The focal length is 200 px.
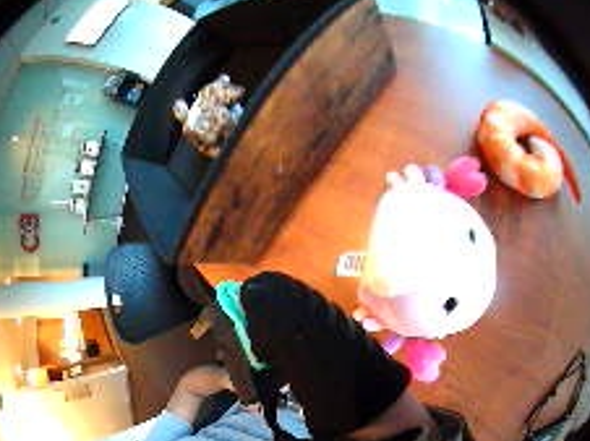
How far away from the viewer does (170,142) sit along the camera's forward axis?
1.453 ft

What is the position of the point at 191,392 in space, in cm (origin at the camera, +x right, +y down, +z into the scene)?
(-27.0, 43.8, 34.1)

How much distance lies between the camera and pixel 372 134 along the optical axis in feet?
0.788

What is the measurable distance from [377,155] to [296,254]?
16.1 centimetres

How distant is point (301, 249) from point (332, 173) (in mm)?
105

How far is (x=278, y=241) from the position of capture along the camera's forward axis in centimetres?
28.0

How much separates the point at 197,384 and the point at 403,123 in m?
0.654

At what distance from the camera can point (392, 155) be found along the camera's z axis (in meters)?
0.224

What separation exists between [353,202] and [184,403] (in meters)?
0.602

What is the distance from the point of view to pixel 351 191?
241 millimetres

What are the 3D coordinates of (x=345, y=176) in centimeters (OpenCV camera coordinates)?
(6.2, -5.6, 24.7)

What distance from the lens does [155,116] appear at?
0.382 meters

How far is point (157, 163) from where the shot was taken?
443 millimetres

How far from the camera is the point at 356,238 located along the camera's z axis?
0.753ft

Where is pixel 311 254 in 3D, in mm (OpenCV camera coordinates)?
(22, 43, 253)

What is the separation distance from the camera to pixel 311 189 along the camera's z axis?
0.871ft
